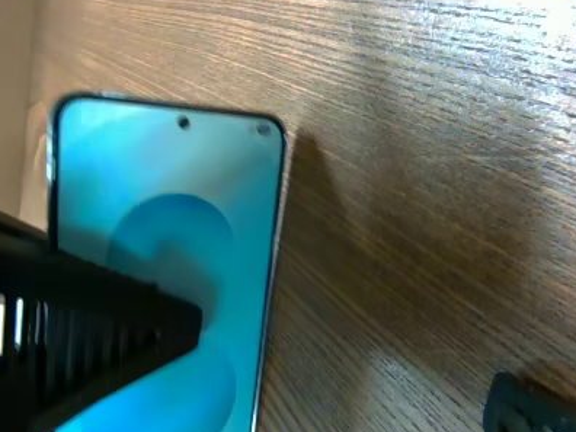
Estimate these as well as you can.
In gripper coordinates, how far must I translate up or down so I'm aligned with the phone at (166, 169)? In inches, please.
1.1 up
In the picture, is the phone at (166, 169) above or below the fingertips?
above
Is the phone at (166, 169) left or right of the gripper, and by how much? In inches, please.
1.1 left
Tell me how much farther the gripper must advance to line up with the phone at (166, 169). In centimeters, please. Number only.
5.5
